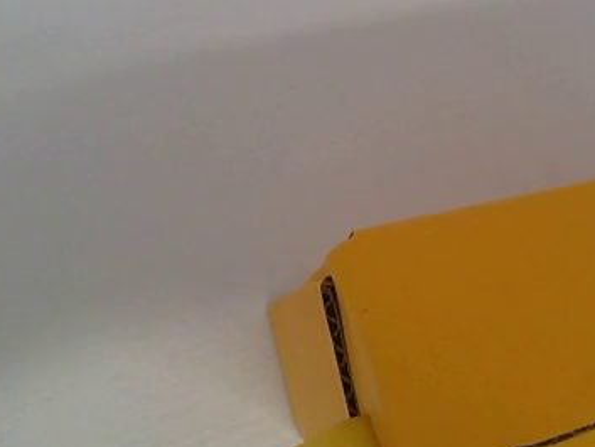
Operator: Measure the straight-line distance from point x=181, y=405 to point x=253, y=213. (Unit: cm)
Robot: I'd say 5.8 centimeters.
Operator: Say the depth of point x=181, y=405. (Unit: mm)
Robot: Roughly 190 millimeters.
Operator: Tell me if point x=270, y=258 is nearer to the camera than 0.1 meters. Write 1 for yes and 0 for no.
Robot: 0
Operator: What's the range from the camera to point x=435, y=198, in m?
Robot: 0.207 meters or so.
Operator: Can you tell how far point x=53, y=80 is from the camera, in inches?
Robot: 7.8 inches.
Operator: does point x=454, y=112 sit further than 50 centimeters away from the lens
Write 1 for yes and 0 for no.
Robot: 0
